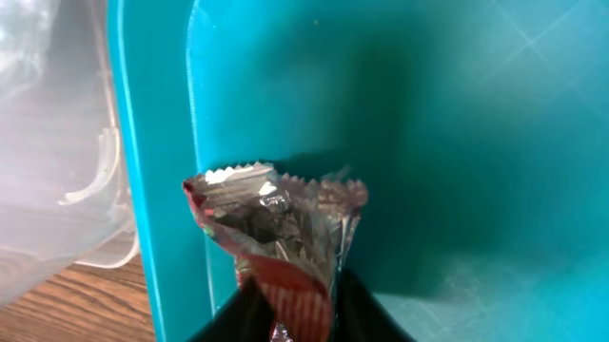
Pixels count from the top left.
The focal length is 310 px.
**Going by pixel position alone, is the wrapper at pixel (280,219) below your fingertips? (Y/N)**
N

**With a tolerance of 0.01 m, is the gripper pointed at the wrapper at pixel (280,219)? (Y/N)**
N

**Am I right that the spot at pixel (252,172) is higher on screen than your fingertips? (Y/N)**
Y

